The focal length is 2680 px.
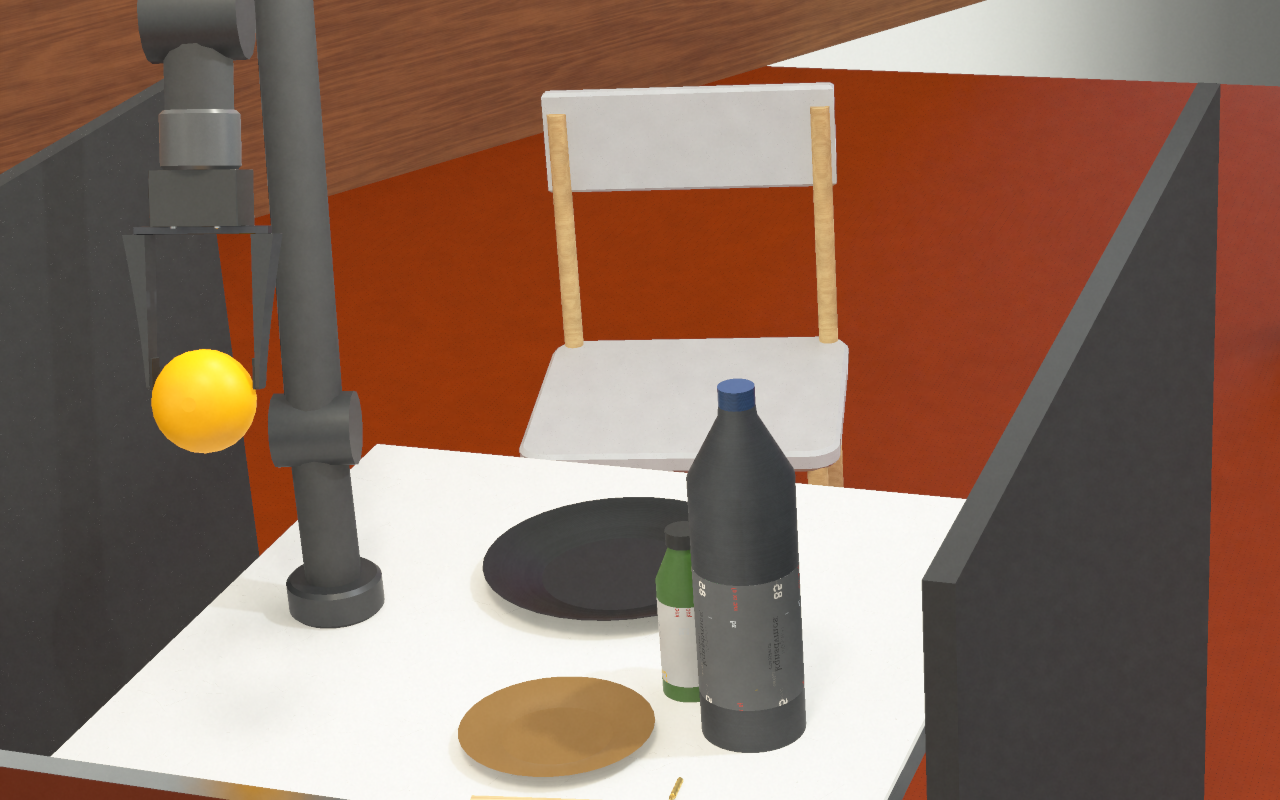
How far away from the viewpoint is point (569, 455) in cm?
364.7

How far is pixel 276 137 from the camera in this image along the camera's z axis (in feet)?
7.723

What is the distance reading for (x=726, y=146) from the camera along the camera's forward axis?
3862 millimetres

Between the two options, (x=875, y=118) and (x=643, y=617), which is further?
(x=875, y=118)

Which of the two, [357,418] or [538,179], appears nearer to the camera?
[357,418]

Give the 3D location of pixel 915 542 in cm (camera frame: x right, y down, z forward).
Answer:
(26.2, 13.5, 255.1)

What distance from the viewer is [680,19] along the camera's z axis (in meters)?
6.704

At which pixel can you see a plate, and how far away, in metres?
(585, 558), 2.555 metres

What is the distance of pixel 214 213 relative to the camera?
1.986 meters

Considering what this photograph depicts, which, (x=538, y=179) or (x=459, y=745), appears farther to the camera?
(x=538, y=179)

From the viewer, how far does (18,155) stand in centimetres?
565.6

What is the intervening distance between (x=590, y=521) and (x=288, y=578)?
0.306 metres

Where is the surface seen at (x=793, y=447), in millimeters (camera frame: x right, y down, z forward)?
(207, 64, 3622)

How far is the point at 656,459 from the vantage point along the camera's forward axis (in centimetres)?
363.1

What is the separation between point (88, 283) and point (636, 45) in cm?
414.9

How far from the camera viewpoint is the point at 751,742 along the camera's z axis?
221.0 centimetres

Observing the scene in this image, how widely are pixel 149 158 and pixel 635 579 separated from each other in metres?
0.659

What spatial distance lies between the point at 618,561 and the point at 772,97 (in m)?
1.424
